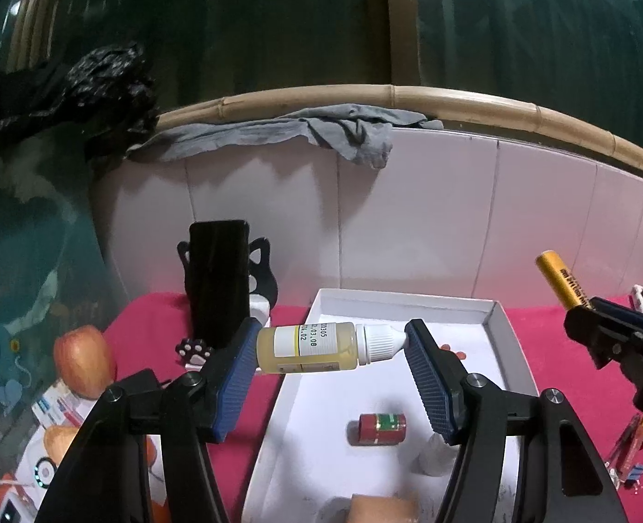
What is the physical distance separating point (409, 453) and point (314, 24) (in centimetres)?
62.7

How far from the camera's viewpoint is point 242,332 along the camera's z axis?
104 mm

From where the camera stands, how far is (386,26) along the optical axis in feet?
1.12

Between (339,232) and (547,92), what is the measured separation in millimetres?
557

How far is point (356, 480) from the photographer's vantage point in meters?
0.19

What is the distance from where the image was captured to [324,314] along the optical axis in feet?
1.28

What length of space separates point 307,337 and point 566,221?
424 mm

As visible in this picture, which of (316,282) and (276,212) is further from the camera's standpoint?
(316,282)

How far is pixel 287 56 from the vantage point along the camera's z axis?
1.372 ft

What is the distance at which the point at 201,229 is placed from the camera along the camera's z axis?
1.022 feet

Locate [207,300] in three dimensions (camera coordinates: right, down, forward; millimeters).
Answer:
(-131, 45, 307)

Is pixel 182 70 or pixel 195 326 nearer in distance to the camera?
pixel 195 326

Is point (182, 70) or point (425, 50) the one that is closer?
point (425, 50)

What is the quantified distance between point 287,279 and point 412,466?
0.28m

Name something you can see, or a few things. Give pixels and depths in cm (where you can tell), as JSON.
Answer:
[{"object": "apple", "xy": [84, 361]}, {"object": "red cylinder", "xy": [376, 428], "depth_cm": 21.2}, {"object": "white tray", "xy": [507, 338], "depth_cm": 29.0}, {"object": "clear small bottle", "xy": [435, 456]}, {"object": "black phone", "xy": [218, 277], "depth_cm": 30.9}]

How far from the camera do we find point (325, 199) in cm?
33.4

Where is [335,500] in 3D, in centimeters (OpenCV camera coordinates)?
(0.9, 19.8, 17.5)

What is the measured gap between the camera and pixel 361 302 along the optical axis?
0.37 m
